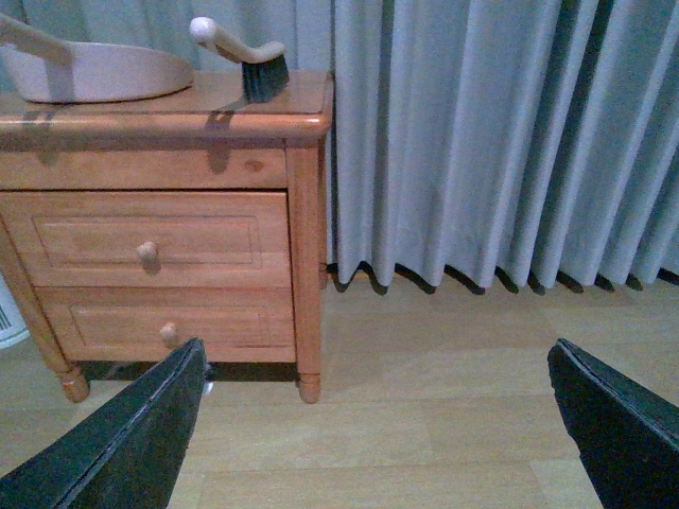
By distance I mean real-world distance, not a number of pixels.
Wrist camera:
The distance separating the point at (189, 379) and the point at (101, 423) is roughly 2.2 cm.
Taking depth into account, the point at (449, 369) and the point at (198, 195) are 58.2 cm apart.
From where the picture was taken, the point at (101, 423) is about 7.2 cm away.
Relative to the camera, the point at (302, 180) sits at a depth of 52.3 cm.
